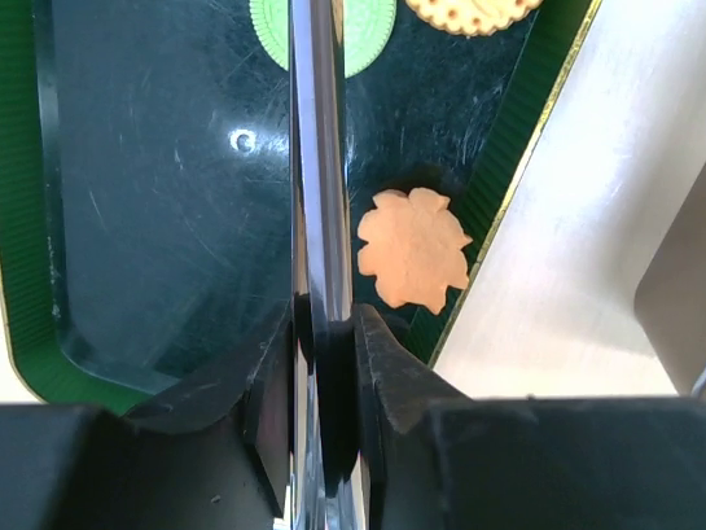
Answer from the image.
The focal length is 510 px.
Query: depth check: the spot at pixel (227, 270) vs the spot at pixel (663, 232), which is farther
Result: the spot at pixel (227, 270)
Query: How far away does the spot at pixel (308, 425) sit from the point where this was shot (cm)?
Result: ~11.7 cm
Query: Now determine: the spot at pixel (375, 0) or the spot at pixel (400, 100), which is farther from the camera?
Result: the spot at pixel (400, 100)
